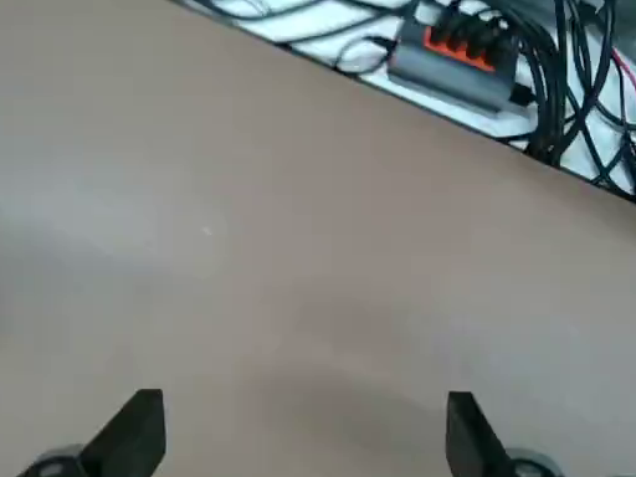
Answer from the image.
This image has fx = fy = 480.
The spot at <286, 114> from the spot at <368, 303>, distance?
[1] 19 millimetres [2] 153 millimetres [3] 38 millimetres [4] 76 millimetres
2
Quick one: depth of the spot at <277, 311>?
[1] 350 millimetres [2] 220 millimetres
1
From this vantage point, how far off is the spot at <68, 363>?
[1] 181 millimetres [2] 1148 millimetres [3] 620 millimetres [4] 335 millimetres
4
